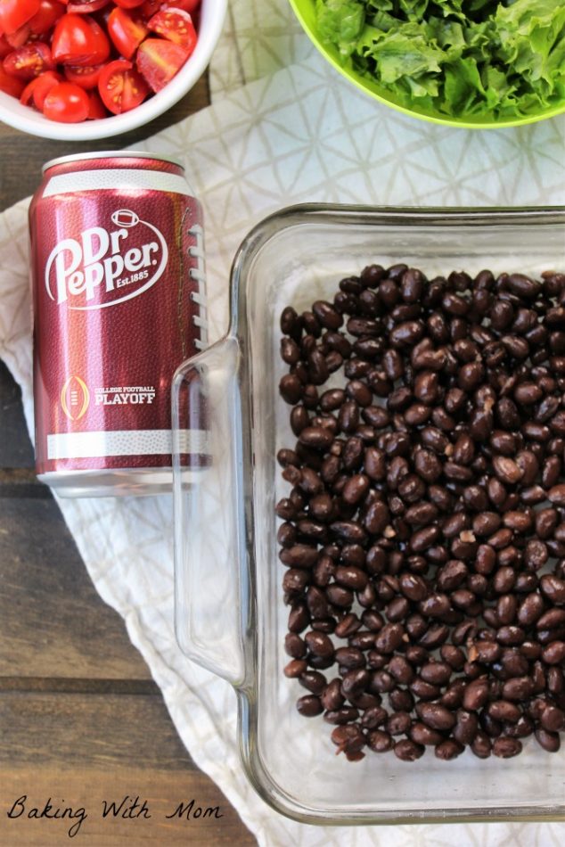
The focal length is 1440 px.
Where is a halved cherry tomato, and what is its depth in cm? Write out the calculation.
Location: (79, 41)
Opposite edges: (54, 31), (109, 53)
Apparent size = sqrt((109 - 54)**2 + (53 - 31)**2) = 59 px
Physical size ~ 2.2 cm
Depth = focal length * physical size / apparent size = 1440 * 2.2 / 59 = 53.7 cm
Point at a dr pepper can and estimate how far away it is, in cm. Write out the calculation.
Location: (115, 320)
Opposite edges: (110, 494), (120, 152)
Apparent size = sqrt((120 - 110)**2 + (494 - 152)**2) = 342 px
Physical size ~ 12.2 cm
Depth = focal length * physical size / apparent size = 1440 * 12.2 / 342 = 51.4 cm
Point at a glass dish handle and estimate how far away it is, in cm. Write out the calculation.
Location: (209, 511)
Opposite edges: (207, 350), (217, 674)
Apparent size = sqrt((217 - 207)**2 + (674 - 350)**2) = 324 px
Physical size ~ 12.2 cm
Depth = focal length * physical size / apparent size = 1440 * 12.2 / 324 = 54.2 cm
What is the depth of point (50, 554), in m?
0.58
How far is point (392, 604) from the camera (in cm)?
55.5
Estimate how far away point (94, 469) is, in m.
0.51
